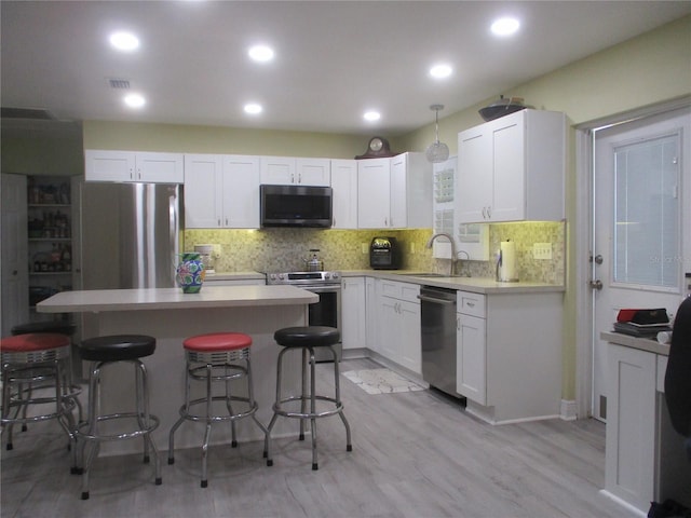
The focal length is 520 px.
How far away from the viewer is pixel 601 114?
341 centimetres

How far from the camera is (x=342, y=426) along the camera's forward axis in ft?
11.7

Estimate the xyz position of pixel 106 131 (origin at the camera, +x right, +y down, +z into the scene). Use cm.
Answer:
(-250, -134, 547)

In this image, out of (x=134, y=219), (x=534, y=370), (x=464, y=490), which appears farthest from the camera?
(x=134, y=219)

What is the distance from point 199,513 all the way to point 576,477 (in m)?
1.93

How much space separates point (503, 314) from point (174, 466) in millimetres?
2326

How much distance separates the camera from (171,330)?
3.18 metres

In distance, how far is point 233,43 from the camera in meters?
3.31

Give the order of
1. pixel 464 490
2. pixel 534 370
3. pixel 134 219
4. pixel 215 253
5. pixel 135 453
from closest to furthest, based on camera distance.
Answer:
1. pixel 464 490
2. pixel 135 453
3. pixel 534 370
4. pixel 134 219
5. pixel 215 253

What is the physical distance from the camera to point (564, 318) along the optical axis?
3.78 m

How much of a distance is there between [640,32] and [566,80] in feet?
2.10

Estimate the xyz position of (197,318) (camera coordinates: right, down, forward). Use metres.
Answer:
(-0.91, 0.37, 3.22)

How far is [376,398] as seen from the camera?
14.0 ft

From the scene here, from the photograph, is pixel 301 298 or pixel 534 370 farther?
pixel 534 370

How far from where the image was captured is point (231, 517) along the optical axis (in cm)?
238

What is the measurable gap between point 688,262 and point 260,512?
2684 mm

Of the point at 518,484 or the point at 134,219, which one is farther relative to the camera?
the point at 134,219

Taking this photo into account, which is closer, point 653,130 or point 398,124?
point 653,130

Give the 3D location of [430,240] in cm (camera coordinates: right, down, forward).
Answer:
(81, -18, 502)

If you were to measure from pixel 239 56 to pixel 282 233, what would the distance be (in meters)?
2.76

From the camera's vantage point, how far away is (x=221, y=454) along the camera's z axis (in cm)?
310

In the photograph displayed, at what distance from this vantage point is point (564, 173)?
3.73 metres

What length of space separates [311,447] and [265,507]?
2.43 ft
